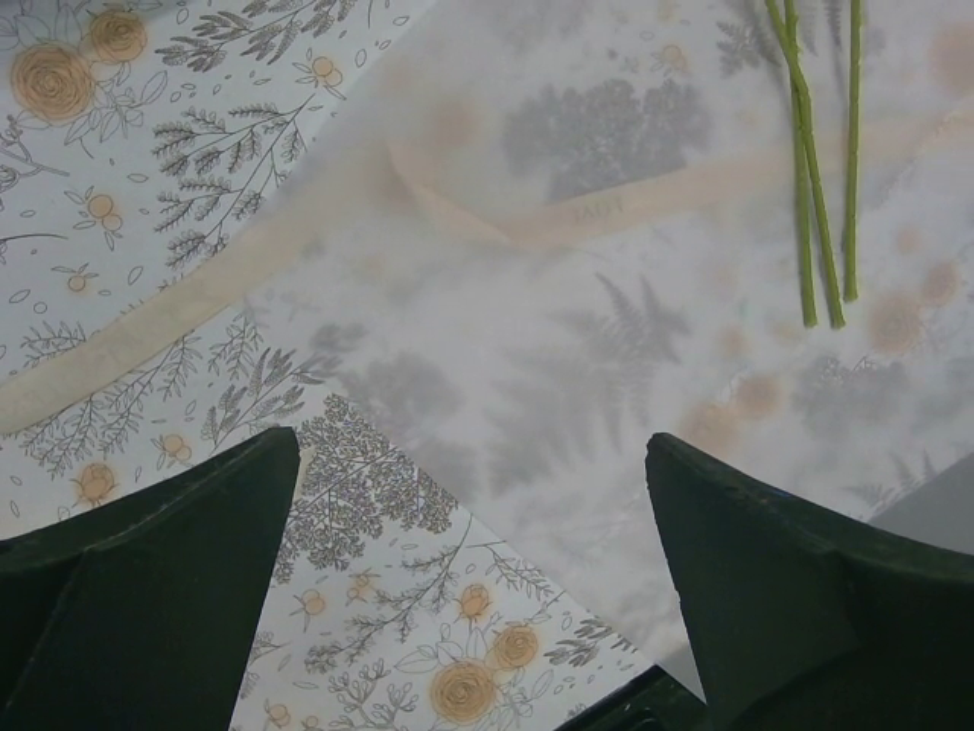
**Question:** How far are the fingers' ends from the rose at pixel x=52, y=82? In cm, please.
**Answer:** 31.3 cm

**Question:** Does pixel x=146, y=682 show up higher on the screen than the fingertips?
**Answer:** no

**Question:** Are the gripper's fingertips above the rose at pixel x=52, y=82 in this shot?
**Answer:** no

